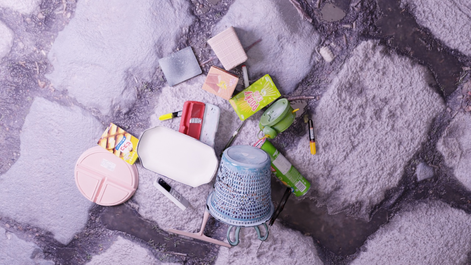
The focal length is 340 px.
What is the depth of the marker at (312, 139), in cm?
116.5
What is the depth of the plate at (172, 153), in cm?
109.9
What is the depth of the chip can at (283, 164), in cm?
116.1
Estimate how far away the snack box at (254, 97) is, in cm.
111.2
